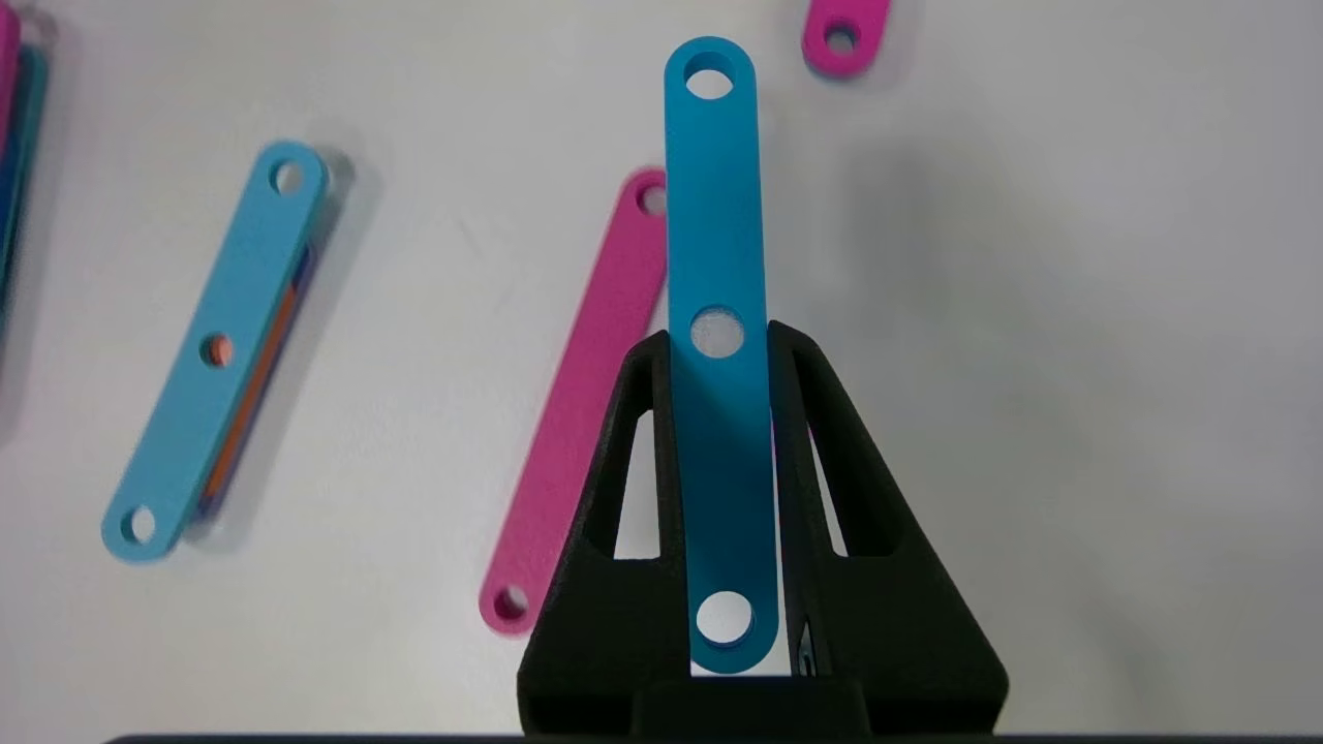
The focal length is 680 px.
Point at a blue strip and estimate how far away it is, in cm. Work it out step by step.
Position in the image: (714, 184)
Endpoints: (673, 356), (766, 352)
Size in the image = √((766 - 673)² + (356 - 352)²) = 93 px
Real size ≈ 1.7 cm
Depth = focal length × real size / size in the image = 680 × 1.7 / 93 = 12.4 cm
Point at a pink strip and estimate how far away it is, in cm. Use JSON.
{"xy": [626, 277], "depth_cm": 17.6}
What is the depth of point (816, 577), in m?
0.082
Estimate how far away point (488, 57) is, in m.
0.189
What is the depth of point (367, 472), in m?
0.185
